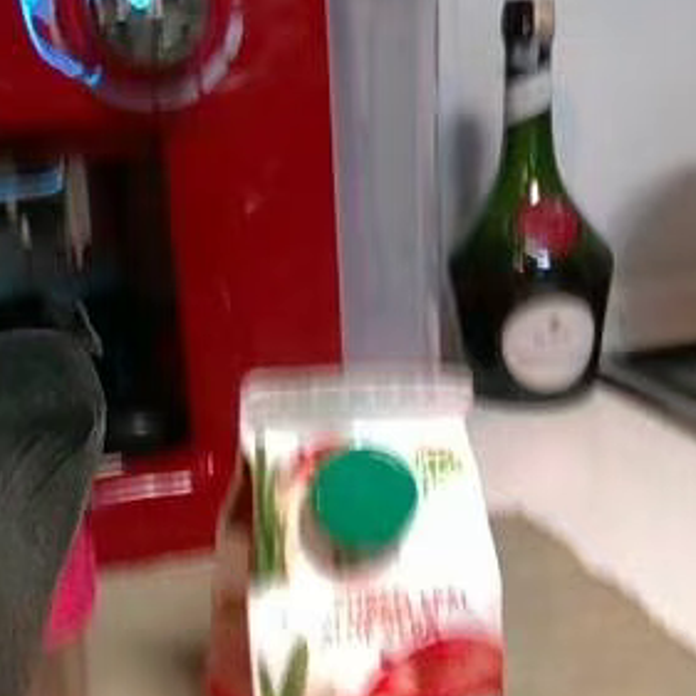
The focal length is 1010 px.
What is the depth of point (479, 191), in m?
0.69
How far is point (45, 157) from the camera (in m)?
0.42
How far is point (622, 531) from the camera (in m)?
0.45
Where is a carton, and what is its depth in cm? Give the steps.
Location: (365, 632)
Edge pixels: (214, 616), (501, 608)
Apparent size = √((501 - 214)² + (616 - 608)²) = 287 px
True size ≈ 7.8 cm
Depth = focal length × true size / apparent size = 1010 × 7.8 / 287 = 27.4 cm
